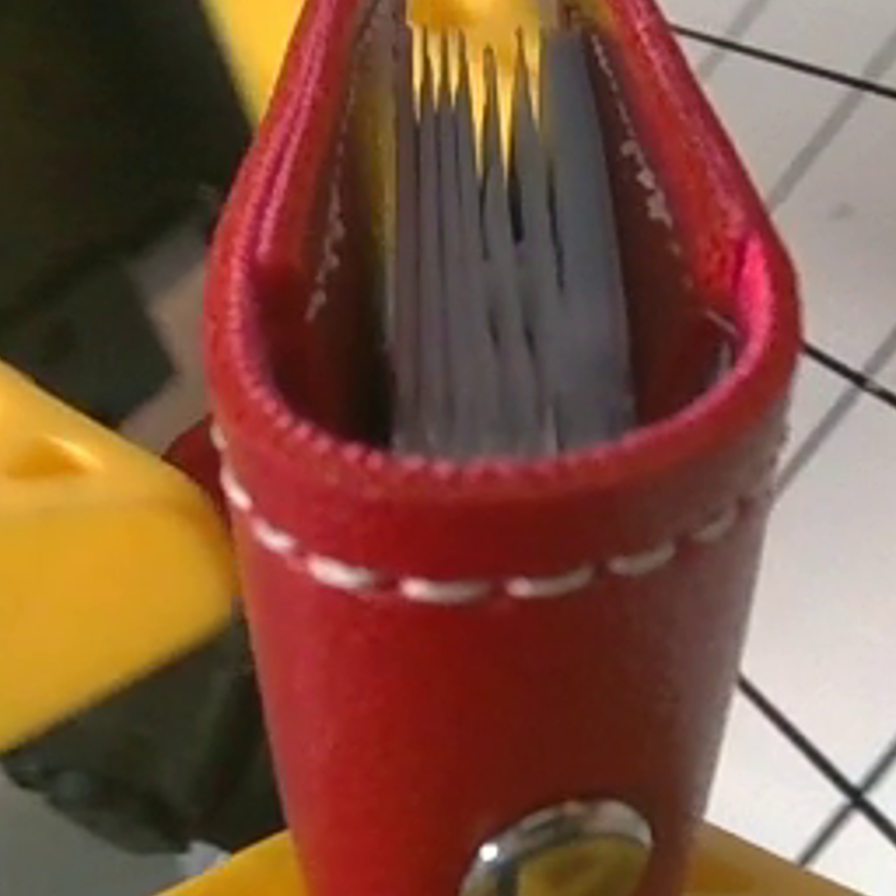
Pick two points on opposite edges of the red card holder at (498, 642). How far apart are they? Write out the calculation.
Physical size ≈ 1.7 cm
Edges: (243, 575), (754, 575)
Size in pixels = 754 − 243 = 511 px
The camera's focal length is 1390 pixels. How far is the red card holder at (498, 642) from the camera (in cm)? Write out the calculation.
Depth = focal length × physical size / size in pixels = 1390 × 1.7 / 511 = 4.6 cm
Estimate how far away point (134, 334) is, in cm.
20.4
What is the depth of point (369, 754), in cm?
4.7
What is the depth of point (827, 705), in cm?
40.4
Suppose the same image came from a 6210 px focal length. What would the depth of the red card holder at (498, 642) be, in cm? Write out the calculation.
Depth = focal length × physical size / size in pixels = 6210 × 1.7 / 511 = 20.7 cm
